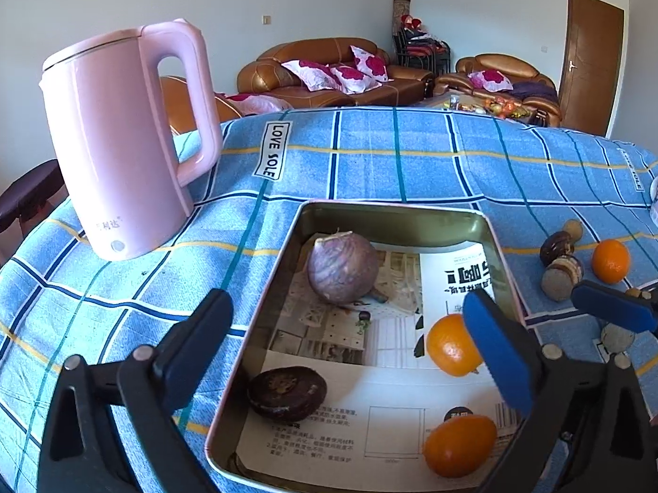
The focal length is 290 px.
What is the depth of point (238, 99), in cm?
132.4
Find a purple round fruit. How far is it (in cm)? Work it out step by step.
Position in the image: (343, 267)
Edges: (331, 304), (352, 232)
Size in the image = sqrt((352 - 331)^2 + (304 - 232)^2) = 75 px
Physical size: about 5.2 cm
Distance = focal length * physical size / size in the image = 290 * 5.2 / 75 = 20.1 cm
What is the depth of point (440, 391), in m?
0.143
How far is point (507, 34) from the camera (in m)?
2.989
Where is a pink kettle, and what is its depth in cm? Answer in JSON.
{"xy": [119, 152], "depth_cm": 19.7}
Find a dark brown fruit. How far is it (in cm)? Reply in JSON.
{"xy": [286, 393], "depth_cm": 12.2}
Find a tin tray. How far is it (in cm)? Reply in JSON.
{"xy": [393, 211], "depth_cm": 22.7}
